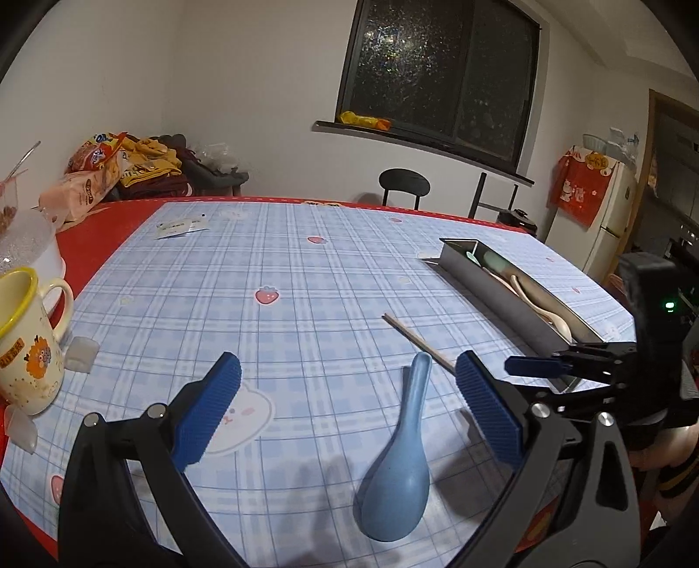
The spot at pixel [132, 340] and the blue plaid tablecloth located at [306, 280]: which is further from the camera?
the blue plaid tablecloth located at [306, 280]

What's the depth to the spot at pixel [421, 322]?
approx. 27.5 centimetres

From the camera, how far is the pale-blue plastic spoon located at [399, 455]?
approx. 13.2 centimetres

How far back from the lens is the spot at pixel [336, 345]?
approx. 22.8 centimetres

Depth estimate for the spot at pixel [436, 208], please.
approx. 151.0 centimetres

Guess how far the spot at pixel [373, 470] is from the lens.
approx. 13.6 centimetres

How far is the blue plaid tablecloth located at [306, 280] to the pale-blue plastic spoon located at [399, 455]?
approx. 21.8 centimetres

